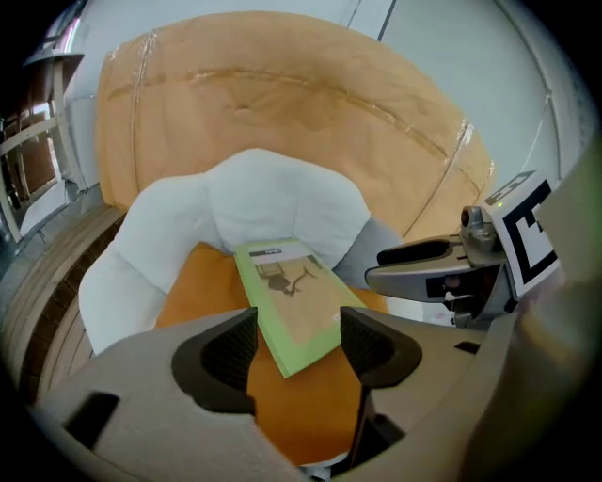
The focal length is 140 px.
Input: When you look at this picture and think about how far things are from the camera, which would you say is nearer, point (365, 232) or point (217, 219)?
Output: Point (217, 219).
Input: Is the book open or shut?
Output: The book is shut.
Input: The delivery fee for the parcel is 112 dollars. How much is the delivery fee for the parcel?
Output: The delivery fee is 112 dollars.
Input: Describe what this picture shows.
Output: A wrist camera looks past an open gripper at a green-bordered book lying on an orange cushion on a padded white seat, with a large brown wrapped object behind it and another gripper-like device on the right.
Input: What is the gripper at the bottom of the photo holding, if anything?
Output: The gripper doesn't appear to be holding anything, as its jaws are open.
Input: When you look at this picture and think about how far things are from the camera, which would you say is nearer, the book at (290, 301) or point (362, 252)?
Output: The book at (290, 301).
